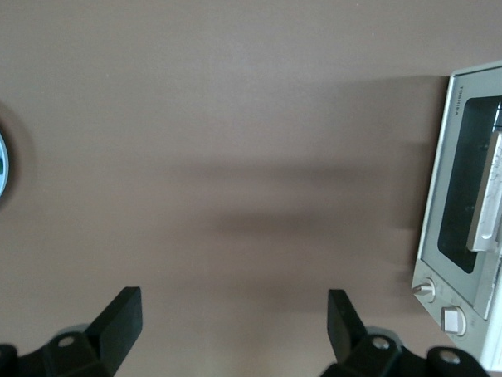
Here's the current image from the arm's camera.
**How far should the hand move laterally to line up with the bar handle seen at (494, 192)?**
right 26 cm

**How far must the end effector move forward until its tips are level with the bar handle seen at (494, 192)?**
19 cm

